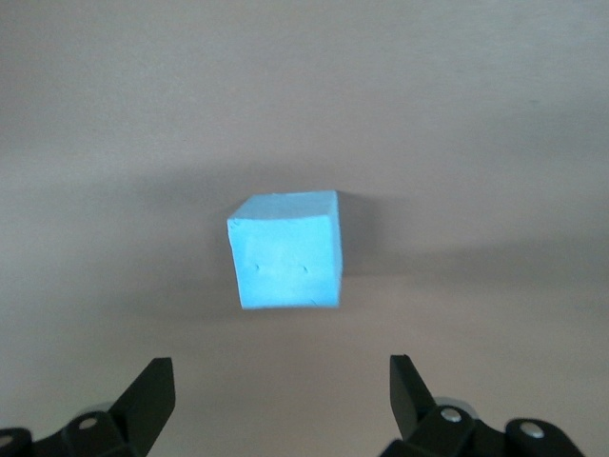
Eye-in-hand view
Input: What's the along-axis gap between the gripper tips and the blue block in millimeters?
Output: 22 millimetres
Input: To line the tool tip up with the blue block, do you move up or down in the image?
Output: up
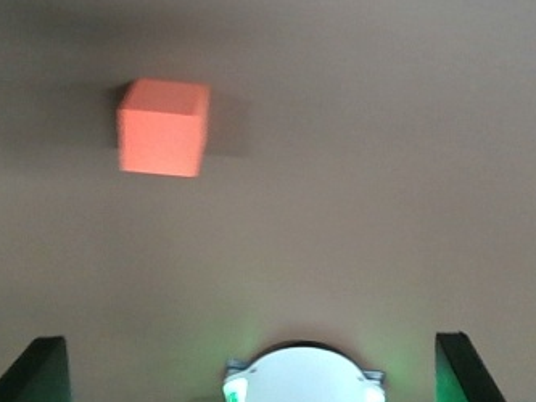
Input: What's the along-axis gap between the gripper tips and the orange block in millimeters?
Output: 356 millimetres
Input: To line the tool tip up with the orange block, do you move up or down in the image?
Output: up
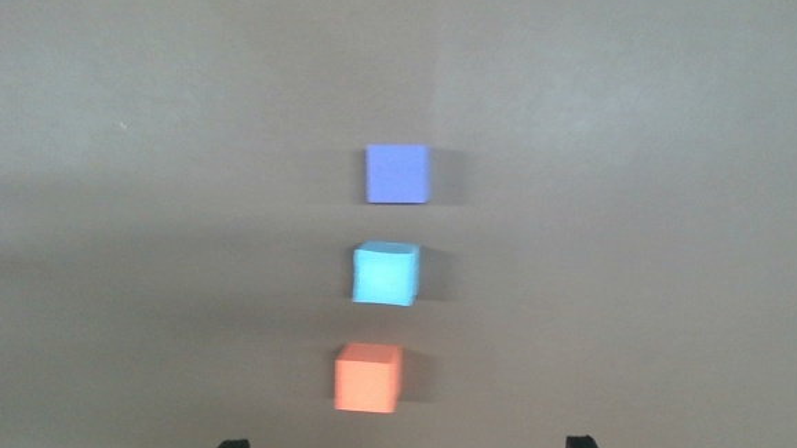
Input: What's the along-axis gap between the gripper tips and the blue block at pixel (388, 265) in millimeters?
Output: 421 millimetres
